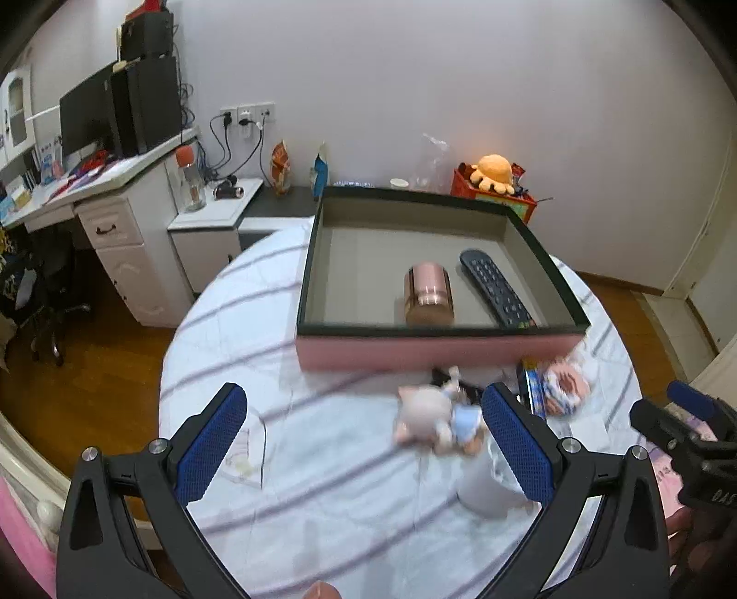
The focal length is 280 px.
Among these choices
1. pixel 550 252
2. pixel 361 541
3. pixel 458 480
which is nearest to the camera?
pixel 361 541

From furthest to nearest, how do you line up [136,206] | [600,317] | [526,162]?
1. [526,162]
2. [136,206]
3. [600,317]

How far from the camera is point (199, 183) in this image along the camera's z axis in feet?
2.892

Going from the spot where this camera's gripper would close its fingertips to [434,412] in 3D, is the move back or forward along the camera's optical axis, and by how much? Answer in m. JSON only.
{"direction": "forward", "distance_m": 0.054}

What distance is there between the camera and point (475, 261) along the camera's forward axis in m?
0.324

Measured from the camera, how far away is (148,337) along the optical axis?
3.368 feet

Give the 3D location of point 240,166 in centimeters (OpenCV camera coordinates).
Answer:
(-53.8, -60.8, 107.5)

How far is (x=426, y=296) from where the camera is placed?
0.244 m

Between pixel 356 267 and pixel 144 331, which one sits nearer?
pixel 356 267

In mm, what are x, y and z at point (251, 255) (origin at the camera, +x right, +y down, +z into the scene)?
(-137, -60, 332)

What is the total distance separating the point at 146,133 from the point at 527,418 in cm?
116.6

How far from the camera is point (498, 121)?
2.982ft

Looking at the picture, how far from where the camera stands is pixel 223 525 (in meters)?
0.135

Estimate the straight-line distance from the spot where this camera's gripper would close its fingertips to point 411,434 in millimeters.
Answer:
91

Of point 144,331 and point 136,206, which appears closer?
point 136,206

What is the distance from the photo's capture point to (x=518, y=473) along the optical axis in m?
0.071

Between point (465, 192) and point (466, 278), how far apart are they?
2.636 ft

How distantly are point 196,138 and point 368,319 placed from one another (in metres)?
1.234

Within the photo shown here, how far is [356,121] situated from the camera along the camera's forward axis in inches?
37.75

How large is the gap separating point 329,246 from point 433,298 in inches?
6.32

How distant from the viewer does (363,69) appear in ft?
2.617

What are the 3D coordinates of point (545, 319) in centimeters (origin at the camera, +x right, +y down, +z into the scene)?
(22.0, 1.8, 28.9)

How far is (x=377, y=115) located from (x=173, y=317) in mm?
1174

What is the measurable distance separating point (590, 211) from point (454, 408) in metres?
1.682

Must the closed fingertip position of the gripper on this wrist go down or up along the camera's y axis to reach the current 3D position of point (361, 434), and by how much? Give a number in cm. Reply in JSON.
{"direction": "down", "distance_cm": 6.4}

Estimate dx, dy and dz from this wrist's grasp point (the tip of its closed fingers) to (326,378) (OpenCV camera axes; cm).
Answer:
(-2.9, 2.7, 9.9)

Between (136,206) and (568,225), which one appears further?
(568,225)
